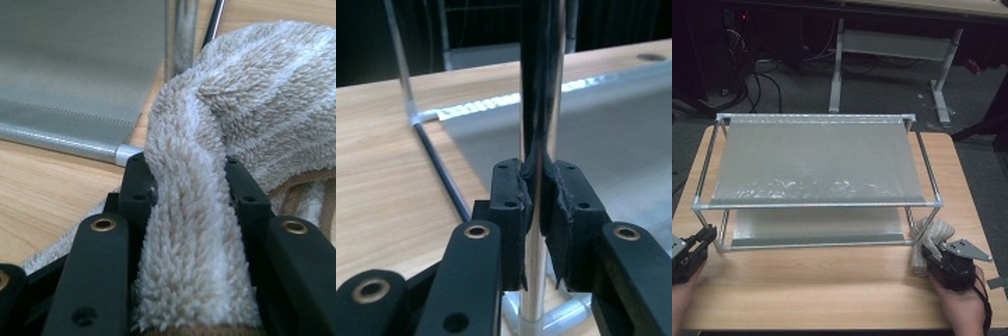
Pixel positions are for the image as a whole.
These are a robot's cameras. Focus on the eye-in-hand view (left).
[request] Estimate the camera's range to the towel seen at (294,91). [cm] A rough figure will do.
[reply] I'd estimate 10 centimeters.
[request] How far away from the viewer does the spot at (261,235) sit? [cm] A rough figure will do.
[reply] Maybe 8 centimeters.
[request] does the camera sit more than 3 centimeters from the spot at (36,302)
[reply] Yep.
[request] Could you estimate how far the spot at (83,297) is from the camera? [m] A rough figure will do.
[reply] The camera is 0.05 meters from the spot at (83,297).
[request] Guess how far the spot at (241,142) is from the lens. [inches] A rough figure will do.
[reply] 4 inches.
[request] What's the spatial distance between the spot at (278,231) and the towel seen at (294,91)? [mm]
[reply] That's roughly 49 millimeters.
